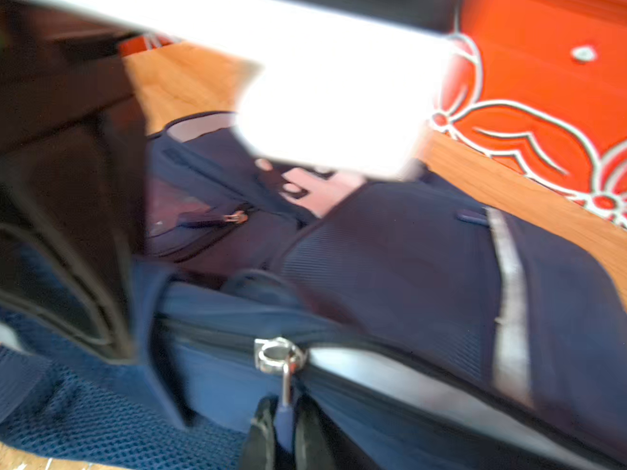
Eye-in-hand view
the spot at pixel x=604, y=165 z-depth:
0.43 m.
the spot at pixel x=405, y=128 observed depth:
0.05 m.
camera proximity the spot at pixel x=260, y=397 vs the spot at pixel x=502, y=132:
The spot at pixel x=260, y=397.
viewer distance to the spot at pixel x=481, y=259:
0.24 m.
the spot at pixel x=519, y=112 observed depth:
0.46 m.
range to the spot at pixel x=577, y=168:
0.45 m.
